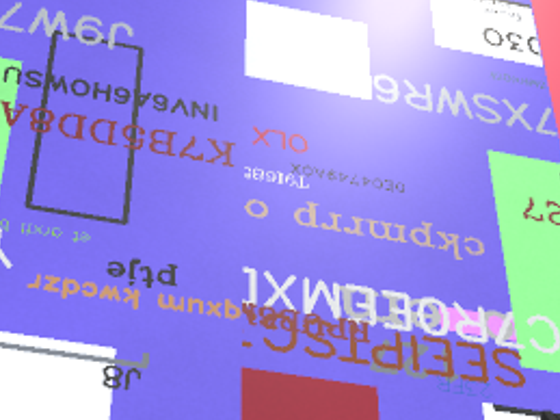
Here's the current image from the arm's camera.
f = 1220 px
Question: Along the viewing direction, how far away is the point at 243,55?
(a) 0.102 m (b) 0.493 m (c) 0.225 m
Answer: c

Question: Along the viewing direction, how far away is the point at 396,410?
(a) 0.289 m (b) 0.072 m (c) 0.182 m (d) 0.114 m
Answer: c

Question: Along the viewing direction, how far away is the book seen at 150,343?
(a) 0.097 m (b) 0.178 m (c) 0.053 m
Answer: b

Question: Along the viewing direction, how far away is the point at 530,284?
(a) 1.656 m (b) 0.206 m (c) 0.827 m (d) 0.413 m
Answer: b

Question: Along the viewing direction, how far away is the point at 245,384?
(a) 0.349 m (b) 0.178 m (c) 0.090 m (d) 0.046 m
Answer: b

